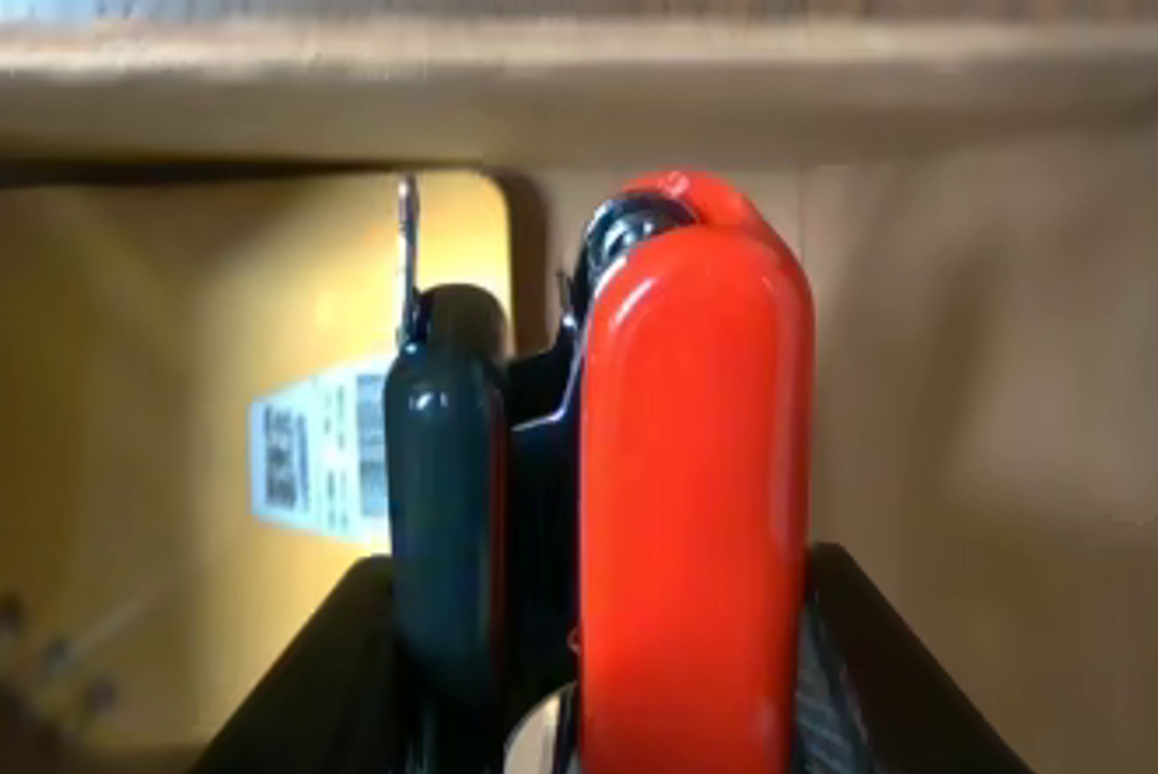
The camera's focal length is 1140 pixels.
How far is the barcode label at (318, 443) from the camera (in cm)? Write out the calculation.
Real span ≈ 2.1 cm
Endpoints: (317, 529), (320, 375)
Apparent span = √((320 - 317)² + (529 - 375)²) = 154 px
Depth = focal length · real span / apparent span = 1140 · 2.1 / 154 = 15.5 cm
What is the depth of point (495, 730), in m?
0.078
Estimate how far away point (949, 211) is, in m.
0.186
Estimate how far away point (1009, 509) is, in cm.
18.8
